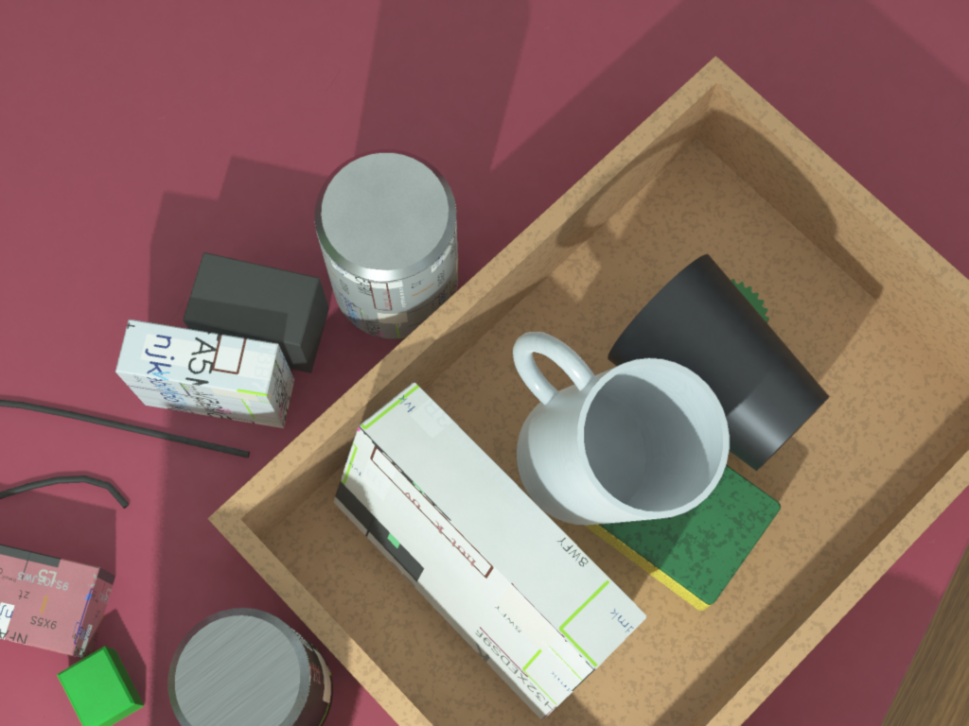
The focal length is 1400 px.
the mug at (627, 438) depth estimate = 0.76 meters
depth to the block at (259, 306) = 0.77 meters
sensor-to-can at (388, 240) distance = 0.72 meters
dist the mug at (627, 438) to the can at (388, 240) = 0.17 meters
